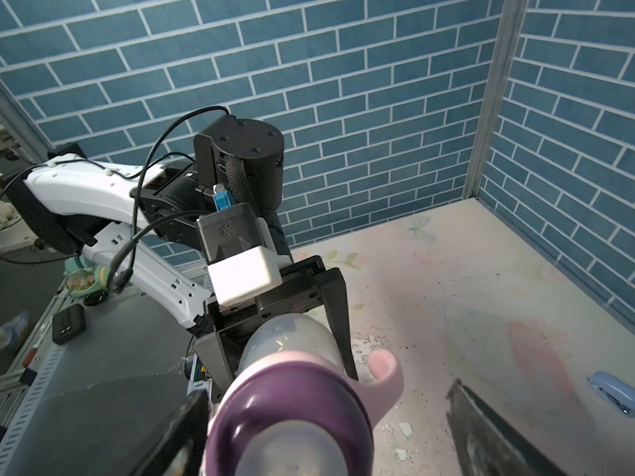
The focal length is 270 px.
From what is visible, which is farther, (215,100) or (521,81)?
(521,81)

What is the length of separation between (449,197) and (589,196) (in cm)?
35.7

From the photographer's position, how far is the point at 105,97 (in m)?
0.539

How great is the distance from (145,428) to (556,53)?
1056 mm

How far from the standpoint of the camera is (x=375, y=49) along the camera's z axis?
0.592 meters

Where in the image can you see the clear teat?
(290,449)

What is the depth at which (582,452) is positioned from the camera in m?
0.380

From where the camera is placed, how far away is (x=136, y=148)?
0.600 metres

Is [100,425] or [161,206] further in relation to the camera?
[100,425]

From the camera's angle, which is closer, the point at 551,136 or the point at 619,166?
the point at 619,166

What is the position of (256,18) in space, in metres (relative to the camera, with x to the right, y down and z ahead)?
(-0.114, -0.384, 0.517)

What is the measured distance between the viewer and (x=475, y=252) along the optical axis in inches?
26.78

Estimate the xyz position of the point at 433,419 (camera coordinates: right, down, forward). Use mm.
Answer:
(194, 283, 435)

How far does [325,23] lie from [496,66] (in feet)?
1.417

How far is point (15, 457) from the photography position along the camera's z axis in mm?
497

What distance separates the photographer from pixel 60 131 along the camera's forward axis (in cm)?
55.7

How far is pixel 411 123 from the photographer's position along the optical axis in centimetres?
70.6

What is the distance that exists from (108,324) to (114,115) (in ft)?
1.550
